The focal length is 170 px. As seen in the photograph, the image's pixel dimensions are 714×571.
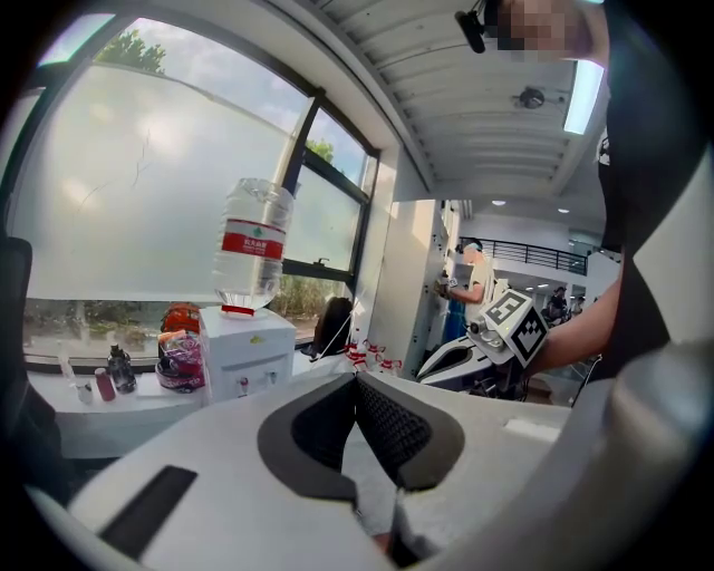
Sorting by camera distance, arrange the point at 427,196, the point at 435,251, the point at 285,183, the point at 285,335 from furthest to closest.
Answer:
the point at 427,196 → the point at 435,251 → the point at 285,183 → the point at 285,335

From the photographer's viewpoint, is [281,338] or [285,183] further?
[285,183]

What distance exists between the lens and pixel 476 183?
7.051ft

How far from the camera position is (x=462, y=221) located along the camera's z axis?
634.1 cm

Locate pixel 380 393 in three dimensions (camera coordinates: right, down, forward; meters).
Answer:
(0.013, 0.054, 0.075)

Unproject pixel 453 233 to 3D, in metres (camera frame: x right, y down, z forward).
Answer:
(4.082, -2.131, 6.243)

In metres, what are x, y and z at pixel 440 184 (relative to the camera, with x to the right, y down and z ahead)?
(1.488, -1.763, 2.506)

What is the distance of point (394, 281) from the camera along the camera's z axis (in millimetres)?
1504

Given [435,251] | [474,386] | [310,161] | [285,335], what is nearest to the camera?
[474,386]

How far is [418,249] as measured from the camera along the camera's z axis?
4.570 feet

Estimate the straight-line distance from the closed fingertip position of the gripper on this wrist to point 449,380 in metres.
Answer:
0.161

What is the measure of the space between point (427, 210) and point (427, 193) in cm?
158.2

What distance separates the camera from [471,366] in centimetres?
18.6

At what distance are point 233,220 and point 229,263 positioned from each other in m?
0.136

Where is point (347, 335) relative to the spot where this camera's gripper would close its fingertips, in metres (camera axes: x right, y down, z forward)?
(-0.074, 0.375, 1.274)

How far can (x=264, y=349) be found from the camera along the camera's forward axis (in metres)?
0.502

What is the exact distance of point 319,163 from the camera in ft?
3.814

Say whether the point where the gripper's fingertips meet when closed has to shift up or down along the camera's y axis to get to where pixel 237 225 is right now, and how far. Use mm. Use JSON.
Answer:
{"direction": "up", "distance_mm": 234}

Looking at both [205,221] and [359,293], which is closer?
[205,221]

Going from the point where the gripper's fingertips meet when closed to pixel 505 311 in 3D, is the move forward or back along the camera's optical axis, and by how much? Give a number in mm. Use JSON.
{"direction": "forward", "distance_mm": 72}

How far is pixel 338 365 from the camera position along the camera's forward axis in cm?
122.9

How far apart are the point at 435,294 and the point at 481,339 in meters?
1.701

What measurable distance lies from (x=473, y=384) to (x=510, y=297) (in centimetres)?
13.5

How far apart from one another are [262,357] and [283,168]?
116.8 centimetres

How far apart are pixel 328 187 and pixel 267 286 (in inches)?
45.75

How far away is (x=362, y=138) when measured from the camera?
154.6cm

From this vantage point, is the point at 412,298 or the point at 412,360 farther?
the point at 412,360
